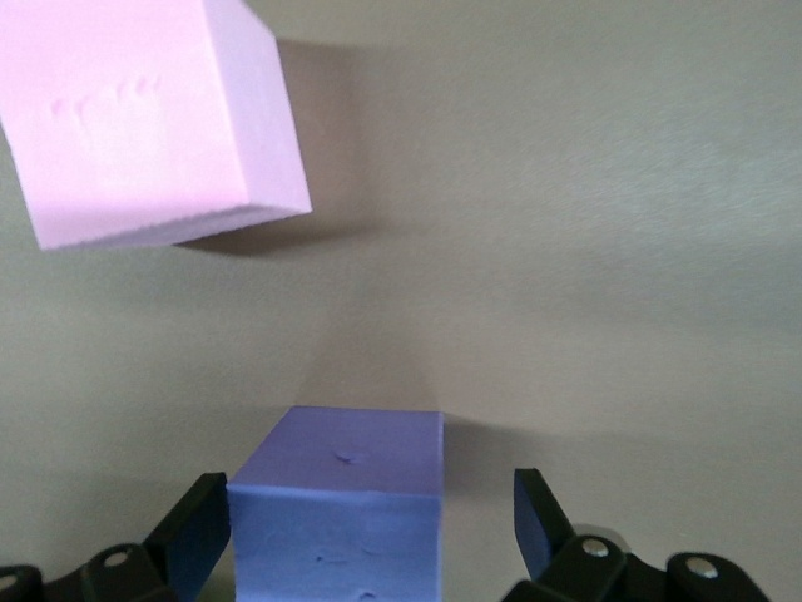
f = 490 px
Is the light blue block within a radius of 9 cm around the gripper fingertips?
Yes
